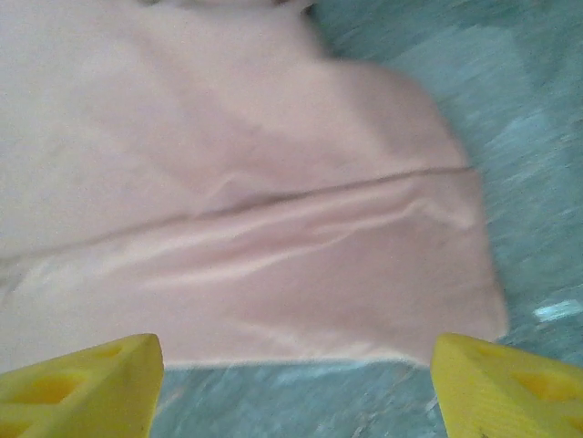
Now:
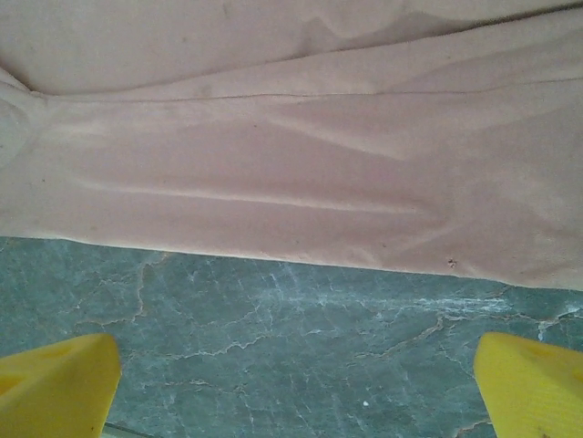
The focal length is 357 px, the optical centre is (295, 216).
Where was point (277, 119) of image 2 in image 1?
[199, 301]
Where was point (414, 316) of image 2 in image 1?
[343, 421]
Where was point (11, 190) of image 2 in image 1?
hidden
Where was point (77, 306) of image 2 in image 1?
out of view
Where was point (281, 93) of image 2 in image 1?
[196, 283]
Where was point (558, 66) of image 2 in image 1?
[358, 233]
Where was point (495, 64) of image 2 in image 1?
[321, 238]
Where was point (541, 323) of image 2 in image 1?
[427, 405]
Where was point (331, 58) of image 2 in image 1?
[220, 254]
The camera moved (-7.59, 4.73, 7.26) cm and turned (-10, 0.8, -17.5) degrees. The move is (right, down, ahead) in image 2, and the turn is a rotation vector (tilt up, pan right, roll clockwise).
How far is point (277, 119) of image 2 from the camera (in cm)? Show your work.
In image 1: (199, 301)
Lens distortion: small
Without the rotation = (199, 301) rotated by (10, -0.8, 17.5) degrees = (184, 206)
Shift in x = 184 - 277 = -93 px
Pixels from centre = 184 - 295 = -111 px
Depth = (focal length · move right - pixels from centre · move ahead) / shift = (357 · (-7.59) - (-111) · 7.26) / (-93) = (-2709.63 - (-805.86)) / (-93) = -1903.77 / (-93) = 20.5 cm
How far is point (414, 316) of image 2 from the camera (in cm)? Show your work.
In image 1: (343, 421)
Lens distortion: small
Without the rotation = (343, 421) rotated by (10, -0.8, 17.5) degrees = (285, 349)
Shift in x = 285 - 414 = -129 px
Pixels from centre = 285 - 295 = -10 px
Depth = (focal length · move right - pixels from centre · move ahead) / shift = (357 · (-7.59) - (-10) · 7.26) / (-129) = (-2709.63 - (-72.6)) / (-129) = -2637.03 / (-129) = 20.4 cm
